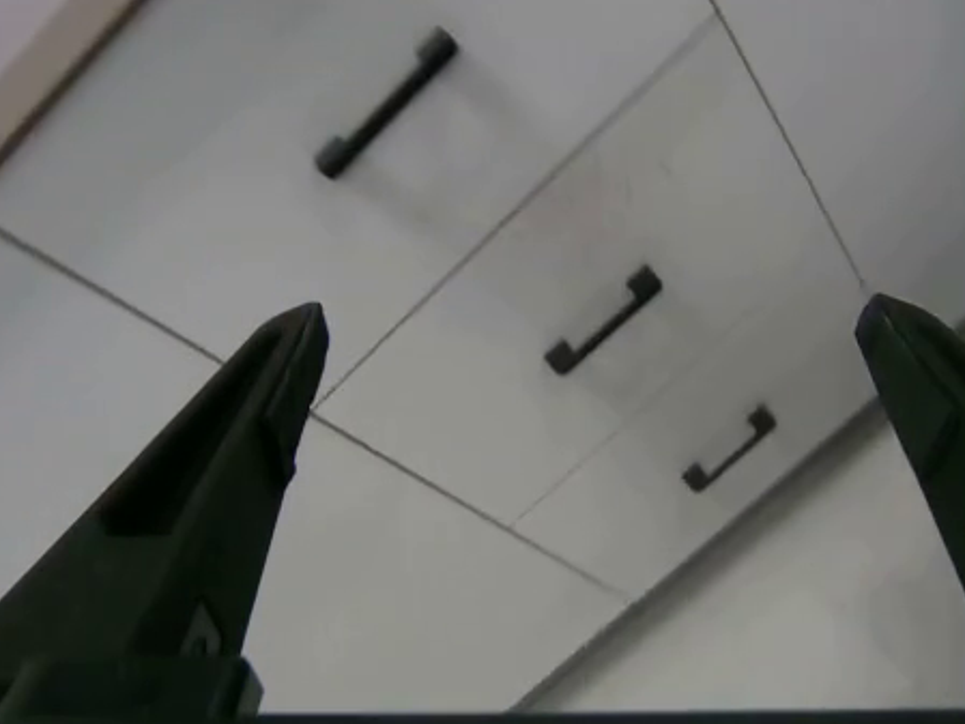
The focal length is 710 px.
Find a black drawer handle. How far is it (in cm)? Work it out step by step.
Position in the image: (437, 48)
Edge pixels: (321, 173), (449, 37)
Size in the image = sqrt((449 - 321)^2 + (173 - 37)^2) = 187 px
Physical size ≈ 10.0 cm
Distance from the camera = focal length * physical size / size in the image = 710 * 10.0 / 187 = 38.0 cm
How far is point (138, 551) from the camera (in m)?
0.08
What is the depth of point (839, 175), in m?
0.51
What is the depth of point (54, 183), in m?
0.35
